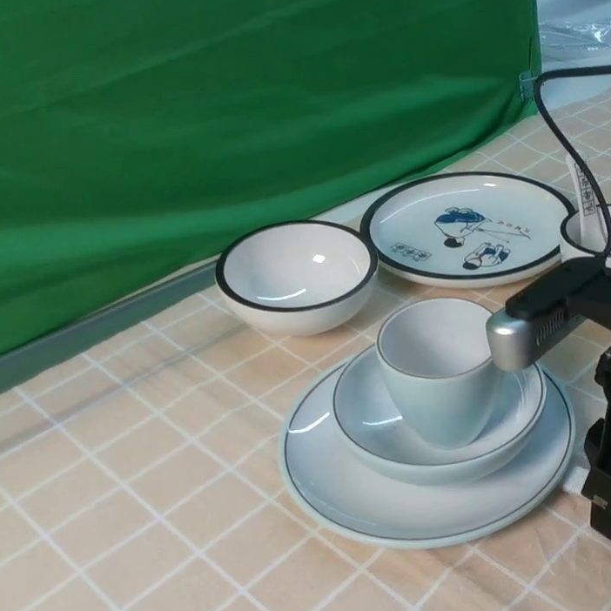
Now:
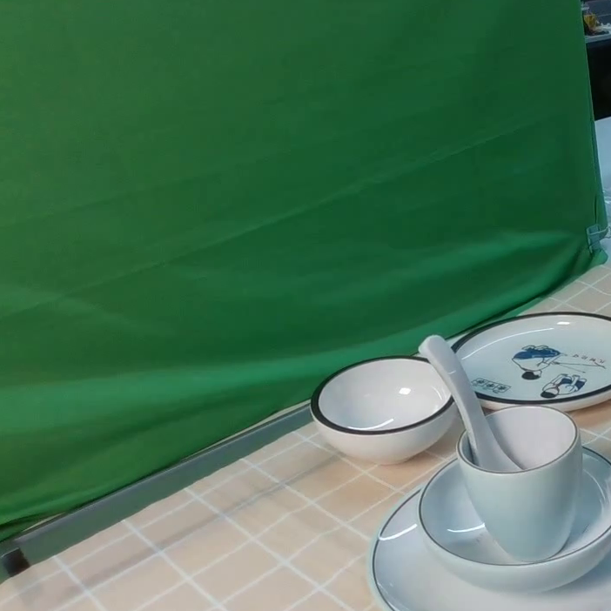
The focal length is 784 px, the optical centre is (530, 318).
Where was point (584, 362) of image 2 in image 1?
[509, 230]
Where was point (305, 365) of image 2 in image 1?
[207, 221]
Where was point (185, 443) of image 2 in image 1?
[79, 302]
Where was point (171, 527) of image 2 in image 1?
[69, 398]
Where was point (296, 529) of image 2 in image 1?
[204, 405]
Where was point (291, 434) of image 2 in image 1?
[195, 296]
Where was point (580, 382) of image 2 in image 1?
[503, 253]
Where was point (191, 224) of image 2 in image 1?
[68, 59]
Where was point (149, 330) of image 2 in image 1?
[28, 180]
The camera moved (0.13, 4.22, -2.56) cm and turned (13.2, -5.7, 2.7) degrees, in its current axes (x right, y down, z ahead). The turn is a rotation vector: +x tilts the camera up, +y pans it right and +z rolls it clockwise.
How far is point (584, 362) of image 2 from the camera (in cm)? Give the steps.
Same point in image 1: (509, 230)
Lens distortion: small
With the camera's turn undone = (509, 230) rotated by (-13.2, 5.7, -2.7) degrees = (588, 411)
Shift in y = 411 - 362 = 49 px
Pixels from centre = 411 - 318 = 93 px
Depth = (focal length · move down - pixels from centre · move ahead) / shift = (784 · 4.22 - 93 · (-2.56)) / 49 = (3308.48 - (-238.08)) / 49 = 3546.56 / 49 = 72.4 cm
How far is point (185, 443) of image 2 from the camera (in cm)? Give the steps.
Same point in image 1: (79, 302)
Lens distortion: small
With the camera's turn undone = (79, 302) rotated by (-13.2, 5.7, -2.7) degrees = (172, 501)
Shift in y = 501 - 443 = 58 px
Pixels from centre = 501 - 318 = 183 px
Depth = (focal length · move down - pixels from centre · move ahead) / shift = (784 · 4.22 - 183 · (-2.56)) / 58 = (3308.48 - (-468.48)) / 58 = 3776.96 / 58 = 65.1 cm
